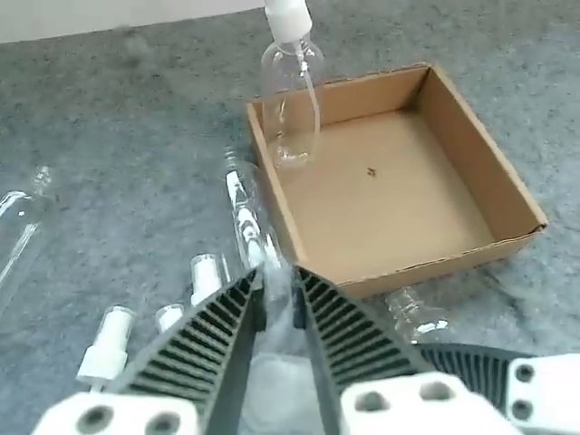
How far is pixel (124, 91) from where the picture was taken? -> About 350 millimeters
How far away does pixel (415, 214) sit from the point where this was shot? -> About 290 millimeters
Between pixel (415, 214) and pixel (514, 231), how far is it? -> About 62 millimeters
